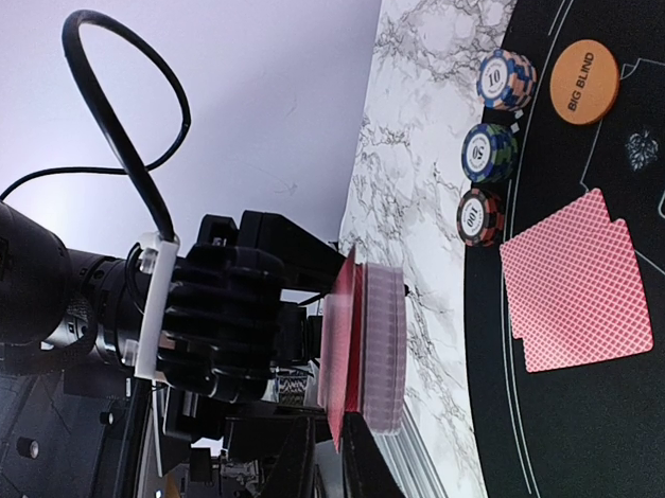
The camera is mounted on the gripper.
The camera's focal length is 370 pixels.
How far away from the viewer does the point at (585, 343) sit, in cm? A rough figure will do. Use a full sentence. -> The range from the camera to the point at (585, 343) is 15 centimetres.
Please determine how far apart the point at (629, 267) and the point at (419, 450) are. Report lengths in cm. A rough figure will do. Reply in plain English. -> Straight-line distance, the point at (629, 267) to the point at (419, 450): 26 centimetres.
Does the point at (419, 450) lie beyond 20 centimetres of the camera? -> yep
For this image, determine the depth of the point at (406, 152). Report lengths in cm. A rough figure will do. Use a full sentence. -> From the lens, the point at (406, 152) is about 38 centimetres away.
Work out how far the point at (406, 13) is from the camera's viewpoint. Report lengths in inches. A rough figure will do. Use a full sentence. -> Relative to the camera, the point at (406, 13) sits at a depth of 15 inches.
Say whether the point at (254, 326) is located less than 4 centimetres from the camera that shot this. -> nope
